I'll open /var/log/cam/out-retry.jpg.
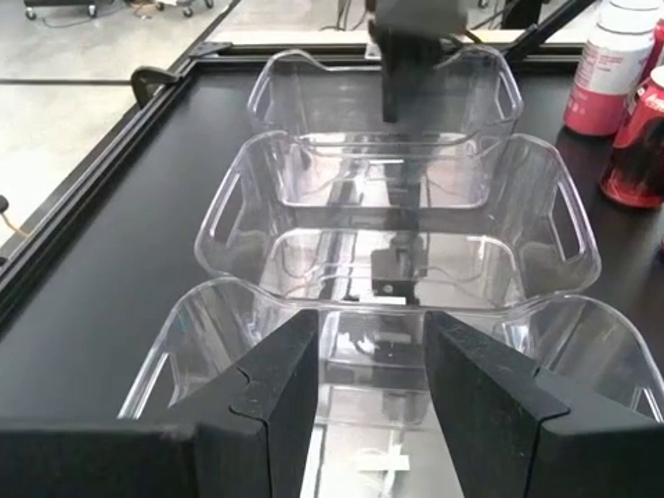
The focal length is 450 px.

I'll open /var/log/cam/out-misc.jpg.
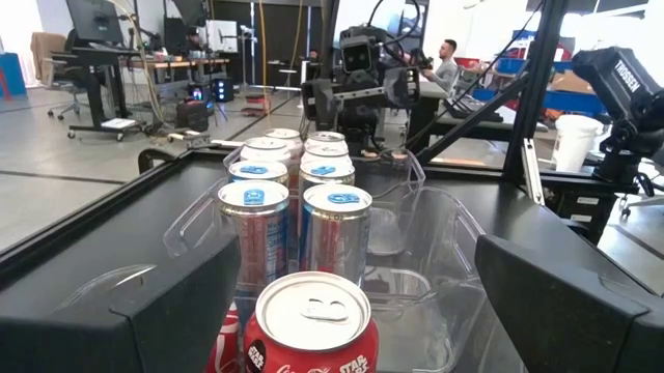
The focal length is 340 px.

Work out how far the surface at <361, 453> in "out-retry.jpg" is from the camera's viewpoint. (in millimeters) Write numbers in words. Two hundred eighty-six millimetres
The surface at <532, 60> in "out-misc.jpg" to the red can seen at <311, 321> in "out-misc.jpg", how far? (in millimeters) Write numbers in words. Seven hundred forty-six millimetres
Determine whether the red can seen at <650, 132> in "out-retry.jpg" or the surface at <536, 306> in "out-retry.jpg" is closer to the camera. The surface at <536, 306> in "out-retry.jpg"
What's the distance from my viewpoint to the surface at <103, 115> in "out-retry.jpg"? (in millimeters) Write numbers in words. Two thousand six hundred twenty-three millimetres
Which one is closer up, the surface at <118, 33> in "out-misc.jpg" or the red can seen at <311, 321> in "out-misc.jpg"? The red can seen at <311, 321> in "out-misc.jpg"
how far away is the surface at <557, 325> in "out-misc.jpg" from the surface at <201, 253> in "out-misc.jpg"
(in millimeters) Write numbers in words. Eighty-six millimetres
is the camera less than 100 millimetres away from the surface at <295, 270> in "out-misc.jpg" Nope
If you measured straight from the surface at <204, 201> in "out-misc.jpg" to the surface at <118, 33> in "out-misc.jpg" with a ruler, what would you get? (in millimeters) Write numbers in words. Four thousand nine hundred five millimetres
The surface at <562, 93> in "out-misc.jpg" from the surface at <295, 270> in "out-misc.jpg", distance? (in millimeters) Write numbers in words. Five thousand one hundred fifty-five millimetres
